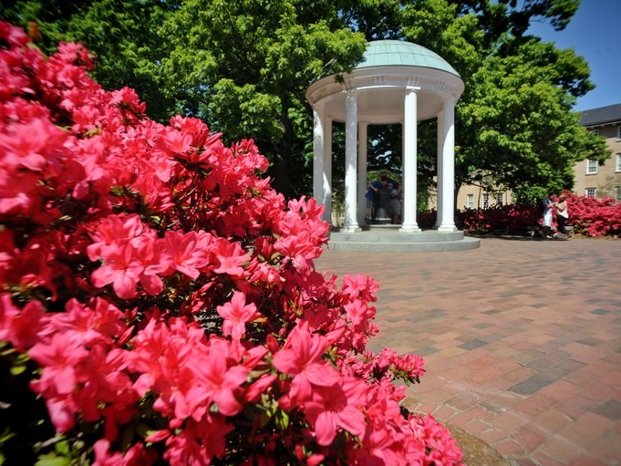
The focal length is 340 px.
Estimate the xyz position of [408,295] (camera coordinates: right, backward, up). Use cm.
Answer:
(144, -492, -92)

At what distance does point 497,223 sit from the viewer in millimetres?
18167

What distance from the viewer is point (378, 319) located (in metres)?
3.90

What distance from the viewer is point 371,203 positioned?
18.1 m

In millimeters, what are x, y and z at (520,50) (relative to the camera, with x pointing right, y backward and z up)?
(11608, -18675, 10093)

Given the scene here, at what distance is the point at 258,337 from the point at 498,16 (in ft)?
81.7

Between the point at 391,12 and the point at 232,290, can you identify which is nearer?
the point at 232,290

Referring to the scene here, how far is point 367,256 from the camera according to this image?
890 cm

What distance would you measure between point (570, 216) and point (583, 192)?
85.1 feet

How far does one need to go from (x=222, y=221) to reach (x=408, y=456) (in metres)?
1.05

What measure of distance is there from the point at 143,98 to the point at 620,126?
42889 mm

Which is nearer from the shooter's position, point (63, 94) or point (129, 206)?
point (129, 206)

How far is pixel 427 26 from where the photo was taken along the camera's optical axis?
14624 mm

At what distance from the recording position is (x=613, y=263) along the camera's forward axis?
8.01m

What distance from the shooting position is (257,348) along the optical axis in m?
0.82

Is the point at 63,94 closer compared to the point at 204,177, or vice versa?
the point at 204,177

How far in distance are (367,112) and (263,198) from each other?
1486 cm

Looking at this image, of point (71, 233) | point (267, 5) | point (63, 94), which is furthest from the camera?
point (267, 5)

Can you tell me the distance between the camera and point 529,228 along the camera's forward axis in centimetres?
1571

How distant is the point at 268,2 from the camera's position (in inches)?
398

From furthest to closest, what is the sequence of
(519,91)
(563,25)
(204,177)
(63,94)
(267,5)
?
(563,25), (519,91), (267,5), (63,94), (204,177)

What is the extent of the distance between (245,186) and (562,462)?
216 cm

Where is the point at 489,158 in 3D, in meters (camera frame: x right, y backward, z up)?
(8.41, -15.87, 3.52)
